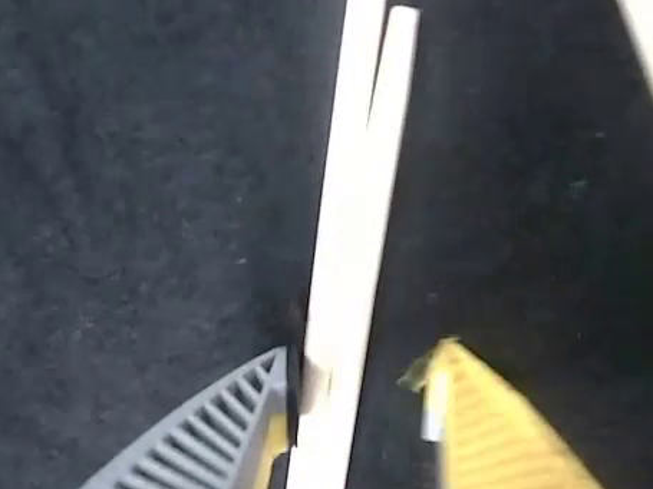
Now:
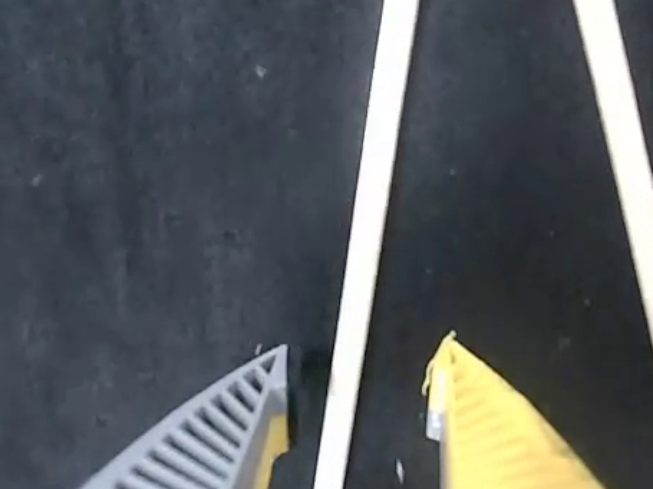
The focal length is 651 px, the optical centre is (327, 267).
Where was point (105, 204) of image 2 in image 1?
[38, 131]
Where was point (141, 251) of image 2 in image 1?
[89, 178]
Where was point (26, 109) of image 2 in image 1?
out of view
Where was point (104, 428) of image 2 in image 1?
[94, 379]
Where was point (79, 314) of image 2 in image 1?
[39, 261]
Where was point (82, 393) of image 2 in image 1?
[63, 346]
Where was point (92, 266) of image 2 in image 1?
[40, 204]
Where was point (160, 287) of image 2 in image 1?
[118, 215]
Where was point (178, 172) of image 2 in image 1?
[109, 79]
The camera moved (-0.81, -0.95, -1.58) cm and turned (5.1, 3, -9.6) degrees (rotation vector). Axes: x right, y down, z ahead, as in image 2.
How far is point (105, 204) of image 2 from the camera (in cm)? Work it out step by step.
Same point in image 1: (38, 131)
Lens distortion: small
Corrected for the turn = (38, 131) rotated by (-5.1, -3, 9.6) degrees = (24, 139)
Parallax in x = 24 - 105 = -81 px
Pixels from centre = 24 - 327 = -303 px
Depth = (focal length × move right - pixels from centre × move ahead) / parallax = (651 × (-0.81) - (-303) × (-1.58)) / (-81) = (-527.31 - 478.74) / (-81) = -1006.05 / (-81) = 12.4 cm
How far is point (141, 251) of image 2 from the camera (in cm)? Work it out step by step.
Same point in image 1: (89, 178)
Lens distortion: small
Corrected for the turn = (89, 178) rotated by (-5.1, -3, 9.6) degrees = (66, 193)
Parallax in x = 66 - 141 = -75 px
Pixels from centre = 66 - 327 = -261 px
Depth = (focal length × move right - pixels from centre × move ahead) / parallax = (651 × (-0.81) - (-261) × (-1.58)) / (-75) = (-527.31 - 412.38) / (-75) = -939.69 / (-75) = 12.5 cm
